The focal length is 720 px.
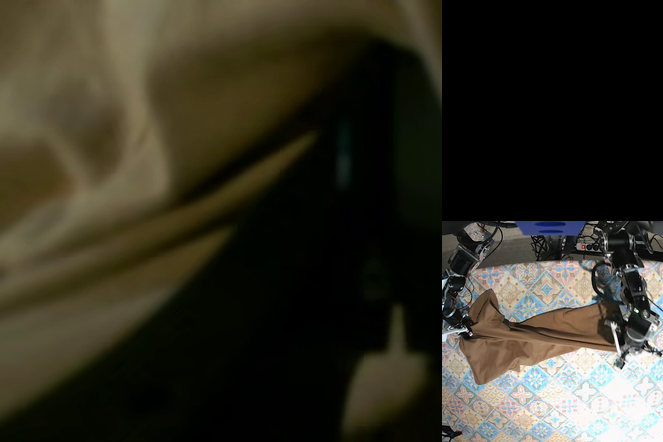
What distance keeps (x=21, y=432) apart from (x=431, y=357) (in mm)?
51

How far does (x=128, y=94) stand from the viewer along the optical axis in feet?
0.463

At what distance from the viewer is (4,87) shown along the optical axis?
0.553 feet

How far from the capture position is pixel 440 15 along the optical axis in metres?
0.085

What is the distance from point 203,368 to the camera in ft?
0.214

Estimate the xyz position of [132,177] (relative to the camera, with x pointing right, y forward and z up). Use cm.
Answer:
(-1.4, 13.9, 0.8)

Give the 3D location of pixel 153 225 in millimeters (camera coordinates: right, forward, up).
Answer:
(-10, 136, -1)

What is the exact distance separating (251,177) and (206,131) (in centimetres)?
1.0

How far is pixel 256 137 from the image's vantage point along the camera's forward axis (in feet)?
0.388

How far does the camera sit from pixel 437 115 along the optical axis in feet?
0.291

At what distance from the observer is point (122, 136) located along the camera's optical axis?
14.5 cm

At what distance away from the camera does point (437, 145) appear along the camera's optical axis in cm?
8.9

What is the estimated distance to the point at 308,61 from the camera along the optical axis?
0.348 ft

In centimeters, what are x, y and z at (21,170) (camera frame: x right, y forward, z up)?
(-3.9, 16.8, 1.1)
